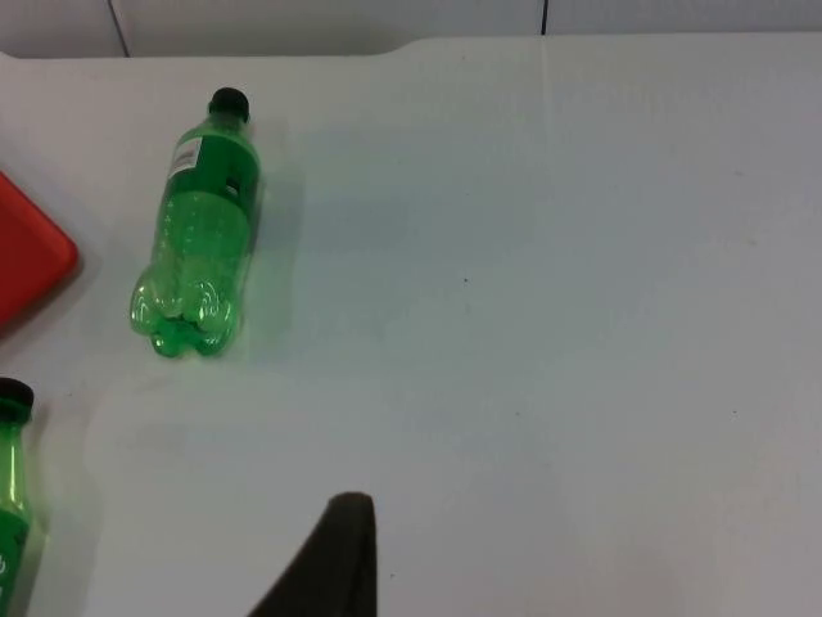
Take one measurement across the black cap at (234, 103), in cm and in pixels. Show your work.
Actual size ≈ 2.8 cm
Endpoints: (212, 97), (248, 107)
Apparent size = √((248 − 212)² + (107 − 97)²) = 37 px
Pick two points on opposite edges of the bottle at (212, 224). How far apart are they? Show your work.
Actual size ≈ 6.0 cm
Endpoints: (158, 216), (252, 230)
Apparent size = √((252 − 158)² + (230 − 216)²) = 95 px
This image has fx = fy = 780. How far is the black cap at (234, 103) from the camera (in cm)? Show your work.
Depth = focal length × actual size ÷ apparent size = 780 × 2.8 ÷ 37 = 59.0 cm
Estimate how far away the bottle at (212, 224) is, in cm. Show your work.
Depth = focal length × actual size ÷ apparent size = 780 × 6.0 ÷ 95 = 49.3 cm
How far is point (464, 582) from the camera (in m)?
0.40
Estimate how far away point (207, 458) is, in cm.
44.8
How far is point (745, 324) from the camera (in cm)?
49.7
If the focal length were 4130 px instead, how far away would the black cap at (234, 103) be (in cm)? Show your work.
Depth = focal length × actual size ÷ apparent size = 4130 × 2.8 ÷ 37 = 312.5 cm
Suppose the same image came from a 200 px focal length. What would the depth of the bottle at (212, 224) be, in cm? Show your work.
Depth = focal length × actual size ÷ apparent size = 200 × 6.0 ÷ 95 = 12.6 cm
